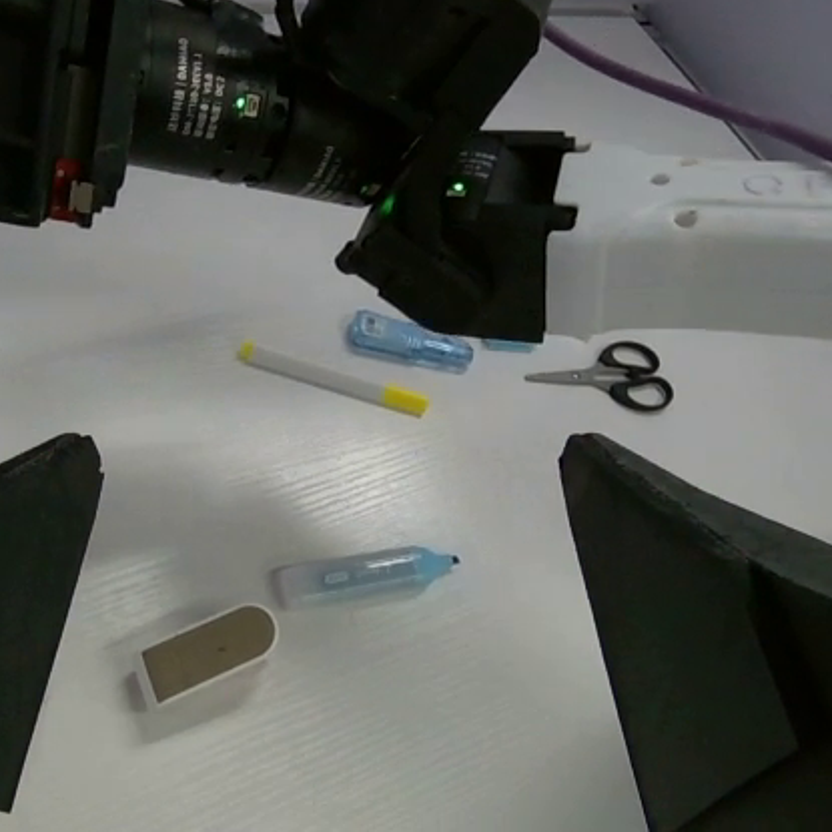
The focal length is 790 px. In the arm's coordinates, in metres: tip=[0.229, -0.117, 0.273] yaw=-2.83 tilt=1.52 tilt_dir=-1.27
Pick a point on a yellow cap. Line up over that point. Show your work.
Yellow cap: at (399, 399)
Going straight down, the gripper lands at: (172, 729)
Gap right in the image ≈ 0.113 m
Gap up in the image ≈ 0.196 m
Image right, in the arm's axes = (cos(yaw), sin(yaw)) = (cos(-2.83), sin(-2.83)) = (-0.952, -0.307)
Image up, in the arm's axes = (-sin(yaw), cos(yaw)) = (0.307, -0.952)
Move = gap right * image right + gap up * image up = 0.113 * (-0.952, -0.307) + 0.196 * (0.307, -0.952) = (-0.047, -0.221) m
New position = tip + move = (0.229, -0.117) + (-0.047, -0.221) = (0.182, -0.338) m
Length of the move = sqrt((-0.047)^2 + (-0.221)^2) = 0.226 m
Already lined up (within 0.02 m)? 0.226 >= 0.02, so no
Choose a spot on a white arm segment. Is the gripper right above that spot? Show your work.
White arm segment: at (684, 241)
Going straight down, the gripper lands at: (172, 729)
Gap right in the image ≈ 0.131 m
Gap up in the image ≈ 0.115 m
Image right, in the arm's axes = (cos(yaw), sin(yaw)) = (cos(-2.83), sin(-2.83)) = (-0.952, -0.307)
Image up, in the arm's axes = (-sin(yaw), cos(yaw)) = (0.307, -0.952)
Move = gap right * image right + gap up * image up = 0.131 * (-0.952, -0.307) + 0.115 * (0.307, -0.952) = (-0.089, -0.150) m
New position = tip + move = (0.229, -0.117) + (-0.089, -0.150) = (0.140, -0.267) m
Length of the move = sqrt((-0.089)^2 + (-0.150)^2) = 0.174 m
Lined up (within 0.02 m)? 0.174 >= 0.02, so no
